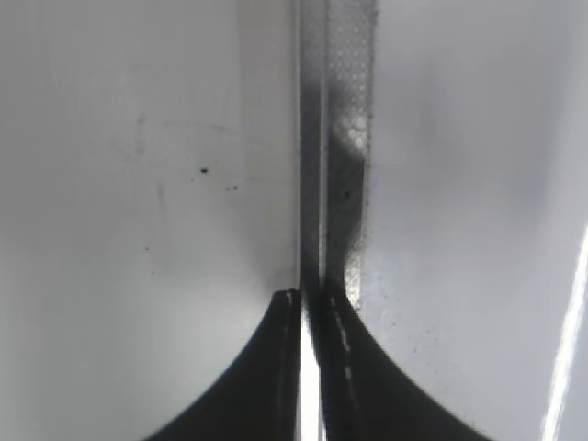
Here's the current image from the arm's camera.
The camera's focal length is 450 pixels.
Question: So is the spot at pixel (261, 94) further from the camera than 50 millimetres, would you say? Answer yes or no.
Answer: yes

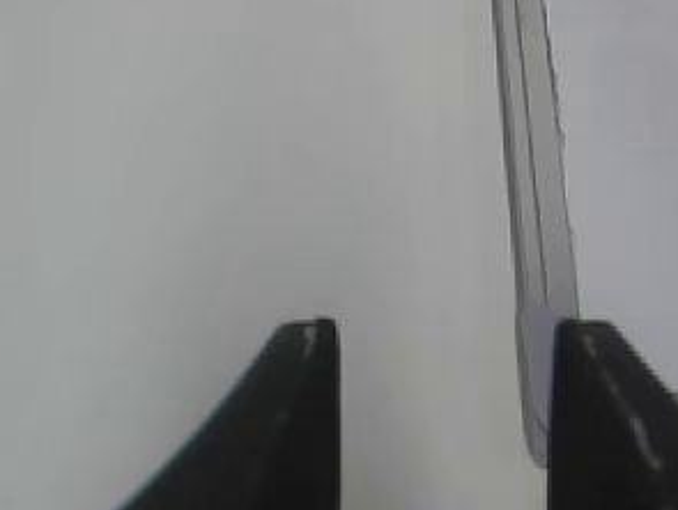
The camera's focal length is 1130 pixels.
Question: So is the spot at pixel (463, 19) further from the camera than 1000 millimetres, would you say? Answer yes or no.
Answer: no

